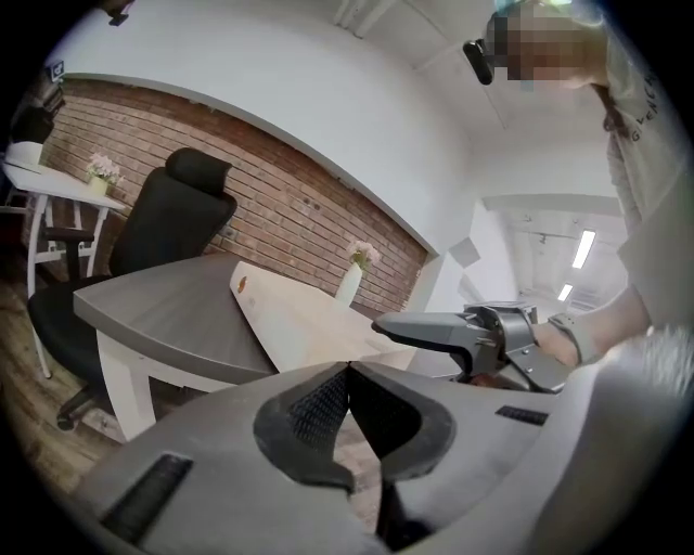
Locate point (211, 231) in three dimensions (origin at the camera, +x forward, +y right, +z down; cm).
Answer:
(56.9, -58.1, -19.9)

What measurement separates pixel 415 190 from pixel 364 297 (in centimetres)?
88.7

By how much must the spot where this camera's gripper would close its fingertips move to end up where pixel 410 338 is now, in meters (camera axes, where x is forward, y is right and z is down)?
(0.015, 0.043, -0.003)

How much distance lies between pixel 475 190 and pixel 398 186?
2.937 ft

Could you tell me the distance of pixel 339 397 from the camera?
0.306 feet

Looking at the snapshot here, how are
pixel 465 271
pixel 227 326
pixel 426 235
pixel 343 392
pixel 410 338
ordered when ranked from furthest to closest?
1. pixel 465 271
2. pixel 426 235
3. pixel 227 326
4. pixel 410 338
5. pixel 343 392

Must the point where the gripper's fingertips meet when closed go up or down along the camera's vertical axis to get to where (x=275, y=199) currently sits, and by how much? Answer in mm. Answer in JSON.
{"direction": "up", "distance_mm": 475}

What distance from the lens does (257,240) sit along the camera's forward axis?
79.3cm

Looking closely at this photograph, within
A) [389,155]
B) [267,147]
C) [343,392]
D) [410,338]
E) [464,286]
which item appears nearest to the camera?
[343,392]

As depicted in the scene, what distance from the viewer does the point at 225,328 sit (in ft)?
0.622

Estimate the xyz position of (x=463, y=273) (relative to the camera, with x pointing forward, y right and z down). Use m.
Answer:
(1.579, 1.263, -0.044)

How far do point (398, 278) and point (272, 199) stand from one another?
3.491ft

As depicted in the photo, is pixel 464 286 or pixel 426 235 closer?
pixel 426 235

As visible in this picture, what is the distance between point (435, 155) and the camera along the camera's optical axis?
1.121 m

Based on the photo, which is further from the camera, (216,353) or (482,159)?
(482,159)

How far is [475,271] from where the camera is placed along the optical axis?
1.672 metres

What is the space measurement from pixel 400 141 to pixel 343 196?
0.616 metres

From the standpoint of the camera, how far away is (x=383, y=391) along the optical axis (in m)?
0.073

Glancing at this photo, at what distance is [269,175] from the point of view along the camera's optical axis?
75.1 cm

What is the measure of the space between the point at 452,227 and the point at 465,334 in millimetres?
1530

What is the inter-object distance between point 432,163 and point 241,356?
64.70 inches

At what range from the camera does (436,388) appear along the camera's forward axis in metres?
0.065

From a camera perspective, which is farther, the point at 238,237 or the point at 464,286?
the point at 464,286

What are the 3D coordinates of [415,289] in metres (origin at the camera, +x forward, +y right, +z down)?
(1.417, 0.613, 0.111)

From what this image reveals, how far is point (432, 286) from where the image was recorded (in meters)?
1.301

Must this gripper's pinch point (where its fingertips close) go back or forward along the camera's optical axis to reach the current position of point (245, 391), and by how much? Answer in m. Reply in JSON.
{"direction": "back", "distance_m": 0.050}

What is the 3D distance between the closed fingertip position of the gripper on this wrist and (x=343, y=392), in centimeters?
3.0
